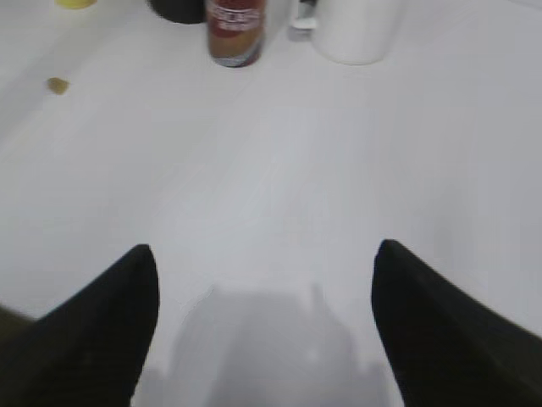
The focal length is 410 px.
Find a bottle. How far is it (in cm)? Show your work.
Position in the image: (235, 21)
Edges: (208, 33), (263, 33)
Size in the image = 263 - 208 = 55 px
Real size ~ 5.1 cm
Depth = focal length * real size / size in the image = 410 * 5.1 / 55 = 38.0 cm
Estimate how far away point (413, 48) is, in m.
0.446
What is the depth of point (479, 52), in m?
0.449
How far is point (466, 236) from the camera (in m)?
0.317
